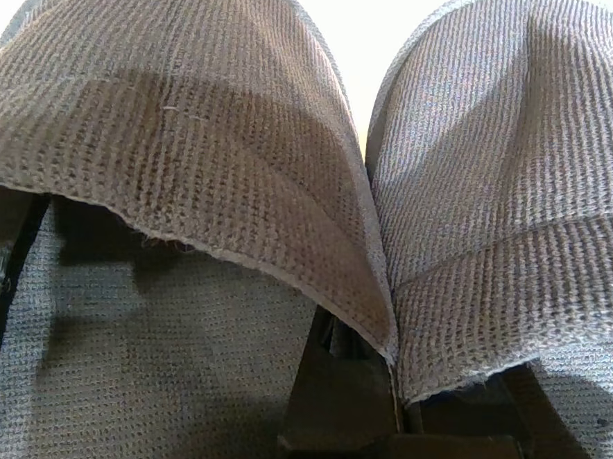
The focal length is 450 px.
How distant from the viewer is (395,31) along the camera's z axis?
38.1 centimetres

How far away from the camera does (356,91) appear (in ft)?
1.293

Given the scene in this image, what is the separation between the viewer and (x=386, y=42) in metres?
0.387

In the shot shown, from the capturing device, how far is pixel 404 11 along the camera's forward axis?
0.377 m
